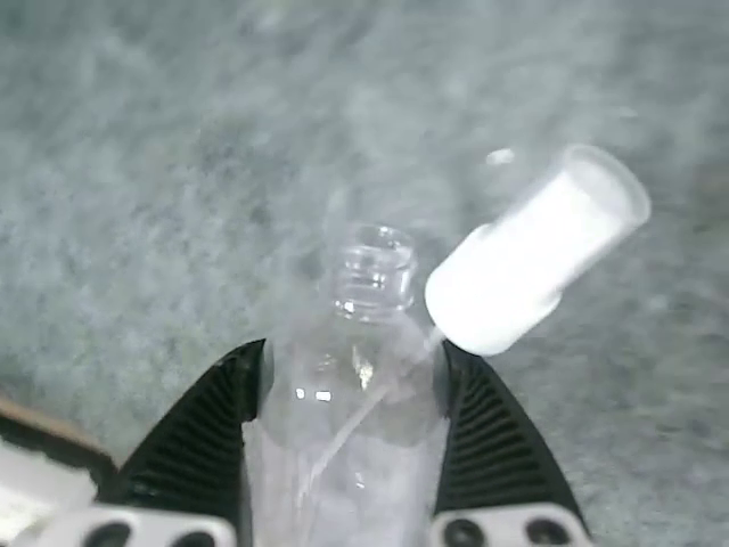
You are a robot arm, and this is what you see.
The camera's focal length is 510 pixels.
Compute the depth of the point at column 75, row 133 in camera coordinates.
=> 11.2 centimetres
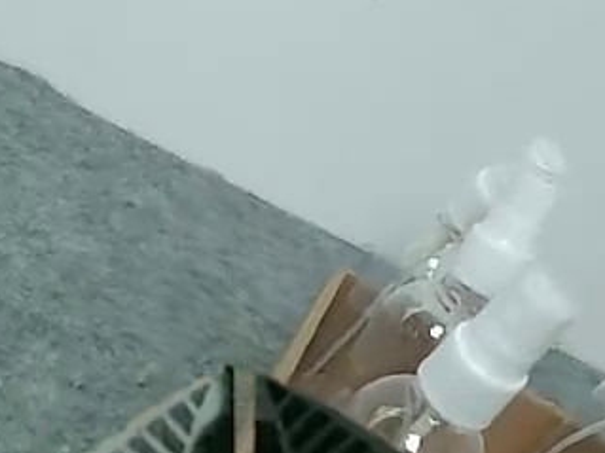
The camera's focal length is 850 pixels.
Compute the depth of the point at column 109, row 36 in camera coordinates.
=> 54.7 centimetres
